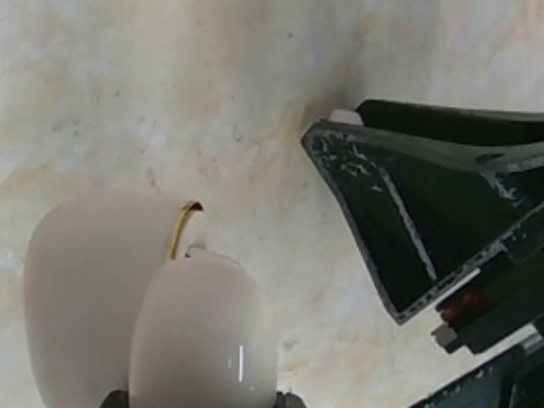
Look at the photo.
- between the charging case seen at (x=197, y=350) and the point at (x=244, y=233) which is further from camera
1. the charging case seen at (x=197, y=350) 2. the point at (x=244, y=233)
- 2
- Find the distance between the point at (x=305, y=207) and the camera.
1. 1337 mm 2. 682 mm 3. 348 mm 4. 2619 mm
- 3
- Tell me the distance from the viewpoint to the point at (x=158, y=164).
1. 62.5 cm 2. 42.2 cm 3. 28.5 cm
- 3
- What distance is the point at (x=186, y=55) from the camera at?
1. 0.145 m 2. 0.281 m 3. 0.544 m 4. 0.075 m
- 2
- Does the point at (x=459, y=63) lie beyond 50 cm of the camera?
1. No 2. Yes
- 1
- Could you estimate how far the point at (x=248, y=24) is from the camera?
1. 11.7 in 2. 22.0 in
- 1
